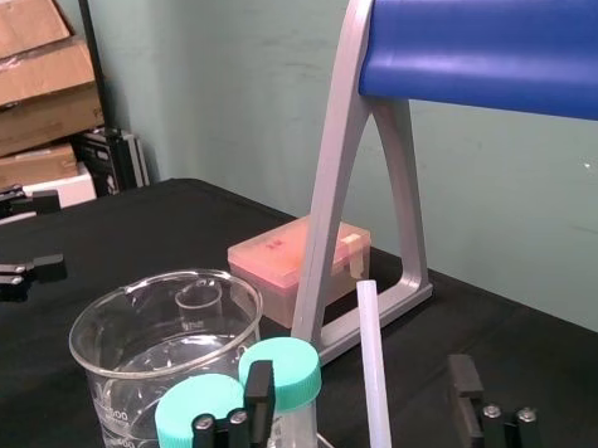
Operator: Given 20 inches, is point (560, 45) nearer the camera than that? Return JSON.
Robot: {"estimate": true}
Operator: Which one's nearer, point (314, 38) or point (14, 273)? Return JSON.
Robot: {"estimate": "point (14, 273)"}
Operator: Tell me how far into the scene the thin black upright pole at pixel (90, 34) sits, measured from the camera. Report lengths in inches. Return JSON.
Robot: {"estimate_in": 42.3}
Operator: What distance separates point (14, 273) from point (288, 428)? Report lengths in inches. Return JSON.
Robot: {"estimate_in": 9.2}
